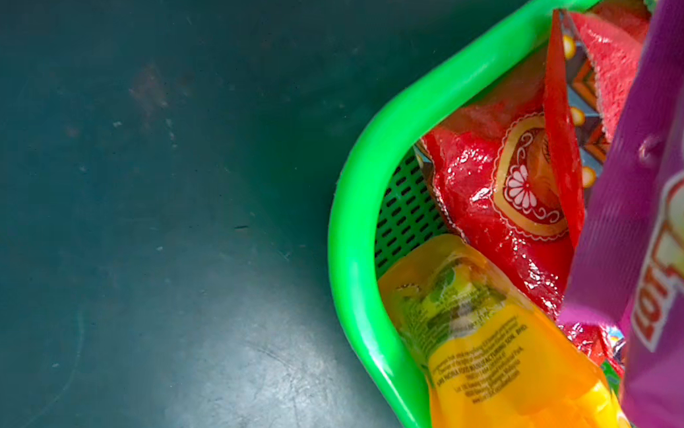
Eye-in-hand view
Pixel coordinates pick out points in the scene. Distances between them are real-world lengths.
[request] What's the distance between the spot at pixel (435, 203) and the spot at pixel (172, 193)?
[reply] 12.6 centimetres
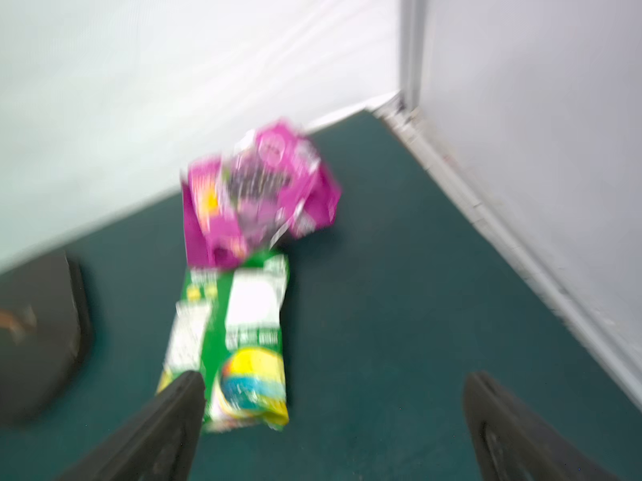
[request] What's the distance between the spot at pixel (434, 316) and the spot at pixel (614, 298)?
[reply] 16.4 centimetres
